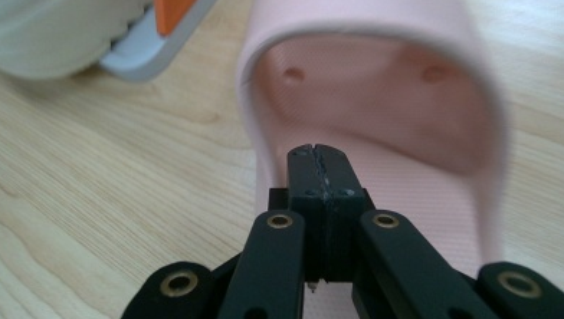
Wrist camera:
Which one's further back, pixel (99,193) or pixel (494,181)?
Pixel (99,193) is more distant.
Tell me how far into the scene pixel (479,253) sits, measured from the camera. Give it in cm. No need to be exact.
Somewhere near 13 cm.
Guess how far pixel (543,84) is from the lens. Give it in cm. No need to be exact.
15 cm.
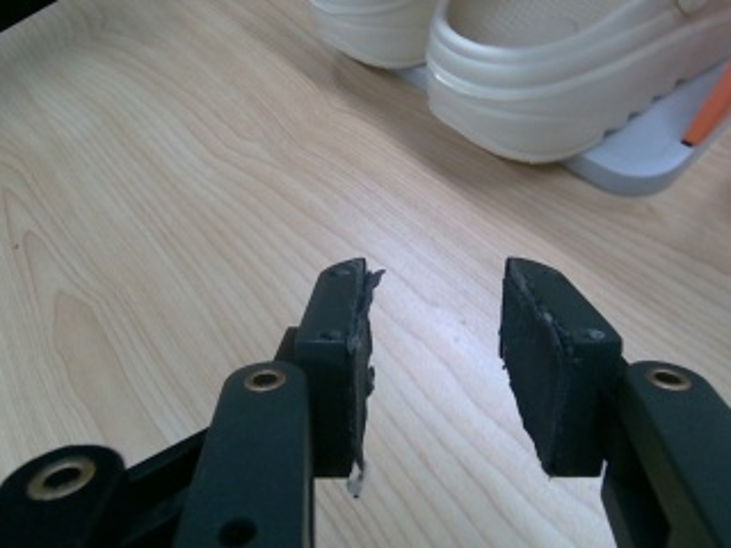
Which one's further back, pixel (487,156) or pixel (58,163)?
Pixel (58,163) is more distant.
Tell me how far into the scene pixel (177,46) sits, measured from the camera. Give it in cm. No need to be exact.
Somewhere near 37 cm.
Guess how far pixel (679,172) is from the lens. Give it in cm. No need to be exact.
21 cm.
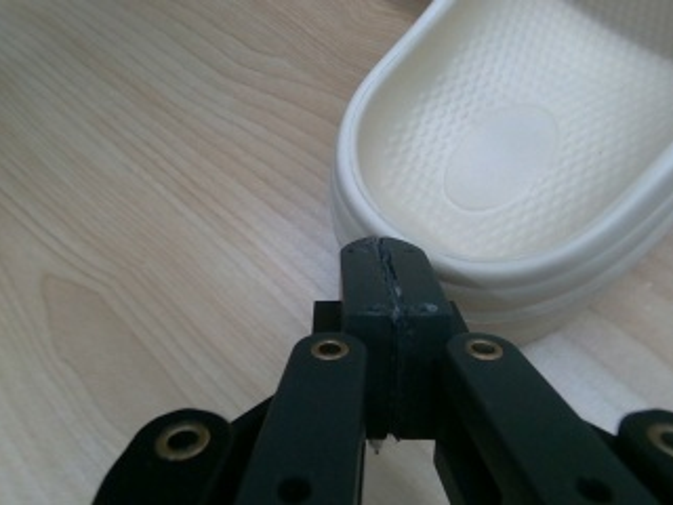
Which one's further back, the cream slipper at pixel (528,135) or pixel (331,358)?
The cream slipper at pixel (528,135) is more distant.
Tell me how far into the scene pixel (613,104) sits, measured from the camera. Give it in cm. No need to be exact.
Somewhere near 16 cm.
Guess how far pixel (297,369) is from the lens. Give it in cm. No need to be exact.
7 cm.
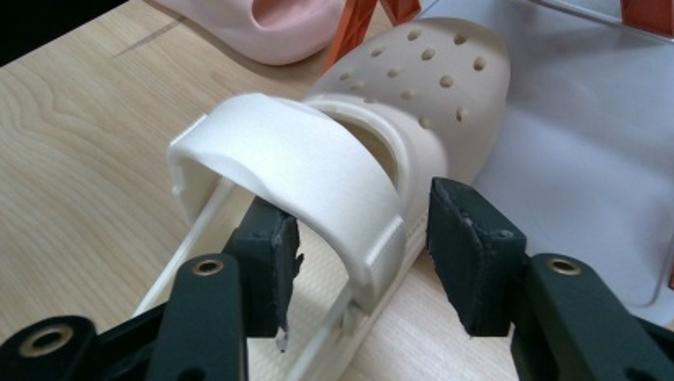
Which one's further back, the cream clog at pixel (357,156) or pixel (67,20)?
Pixel (67,20) is more distant.
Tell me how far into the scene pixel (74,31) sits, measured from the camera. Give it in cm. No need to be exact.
Somewhere near 34 cm.
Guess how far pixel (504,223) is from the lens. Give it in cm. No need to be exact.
8 cm.
